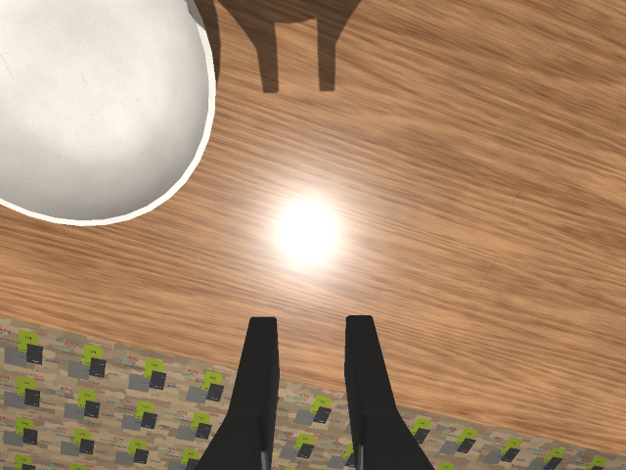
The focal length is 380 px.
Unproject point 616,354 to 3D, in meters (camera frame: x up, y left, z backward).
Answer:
(-0.088, -0.223, -0.281)

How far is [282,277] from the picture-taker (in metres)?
0.245

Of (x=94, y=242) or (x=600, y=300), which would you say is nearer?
(x=94, y=242)

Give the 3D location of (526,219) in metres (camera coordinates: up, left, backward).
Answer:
(0.009, -0.131, -0.234)

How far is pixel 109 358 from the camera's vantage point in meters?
1.109

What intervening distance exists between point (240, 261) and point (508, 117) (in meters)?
0.175

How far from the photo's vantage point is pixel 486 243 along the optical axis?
9.44 inches

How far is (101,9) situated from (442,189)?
198 millimetres

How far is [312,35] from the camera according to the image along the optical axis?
19.0 cm

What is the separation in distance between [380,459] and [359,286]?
18.8 cm

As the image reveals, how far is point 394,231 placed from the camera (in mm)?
234

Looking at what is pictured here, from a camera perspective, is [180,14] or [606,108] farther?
[606,108]

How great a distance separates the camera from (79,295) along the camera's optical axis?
245 mm

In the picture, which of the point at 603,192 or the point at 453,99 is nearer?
the point at 453,99

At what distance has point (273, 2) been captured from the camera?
0.602 feet

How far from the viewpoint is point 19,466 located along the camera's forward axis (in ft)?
4.198

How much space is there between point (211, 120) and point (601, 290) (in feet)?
0.883

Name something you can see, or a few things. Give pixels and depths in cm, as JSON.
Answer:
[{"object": "bowl", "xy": [101, 106], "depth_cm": 19.6}]
